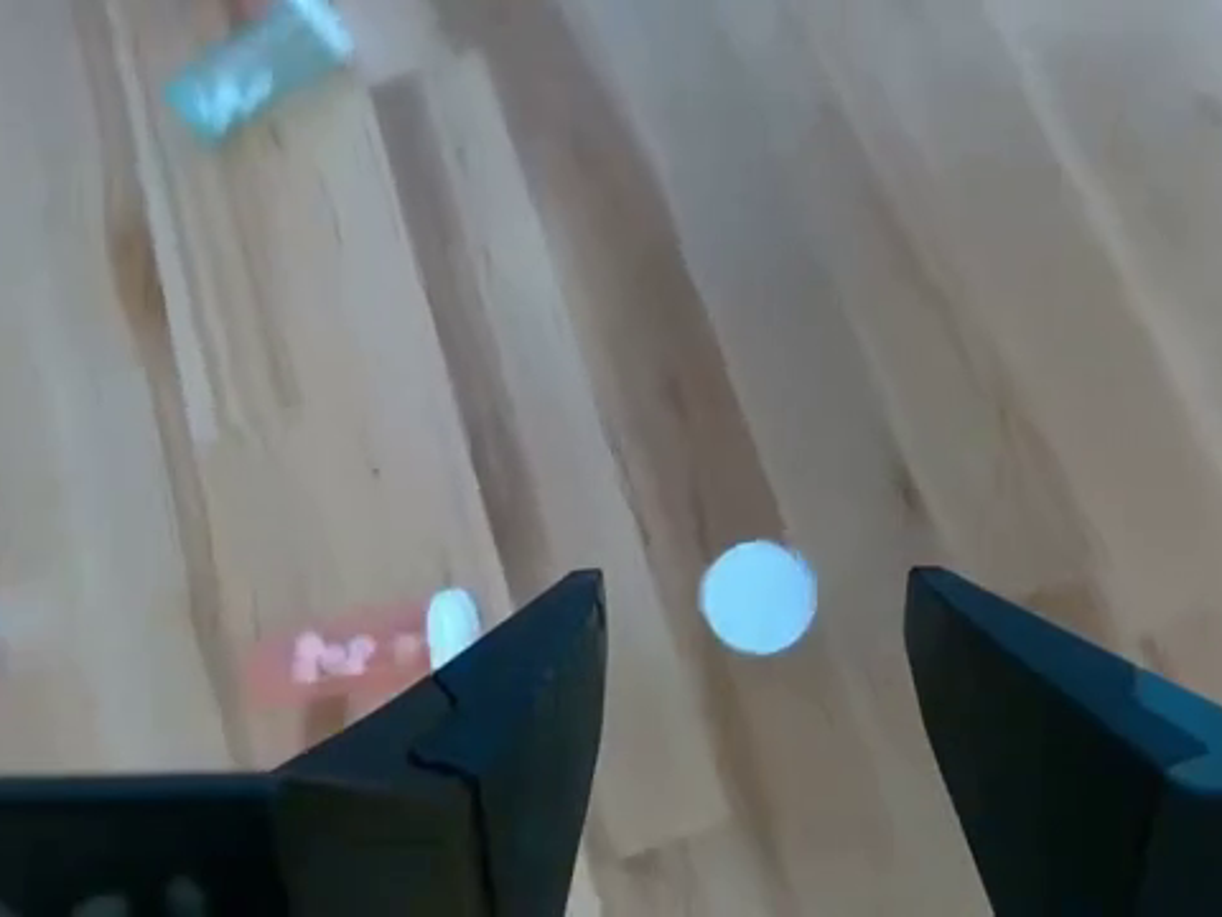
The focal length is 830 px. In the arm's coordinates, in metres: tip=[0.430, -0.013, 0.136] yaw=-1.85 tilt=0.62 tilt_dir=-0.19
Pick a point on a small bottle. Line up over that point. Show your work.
Small bottle: at (286, 49)
Spot straight below the gripper: (761, 630)
Error right in the image: about -0.167 m
Error up in the image: about 0.208 m
Image right, in the arm's axes = (cos(yaw), sin(yaw)) = (cos(-1.85), sin(-1.85)) = (-0.276, -0.961)
Image up, in the arm's axes = (-sin(yaw), cos(yaw)) = (0.961, -0.276)
Move = error right * image right + error up * image up = -0.167 * (-0.276, -0.961) + 0.208 * (0.961, -0.276) = (0.246, 0.103) m
Goal = tip + move = (0.430, -0.013) + (0.246, 0.103) = (0.676, 0.090) m
Distance to move = sqrt(0.246^2 + 0.103^2) = 0.267 m
Lined up to begin with (within 0.02 m)? 0.267 >= 0.02, so no
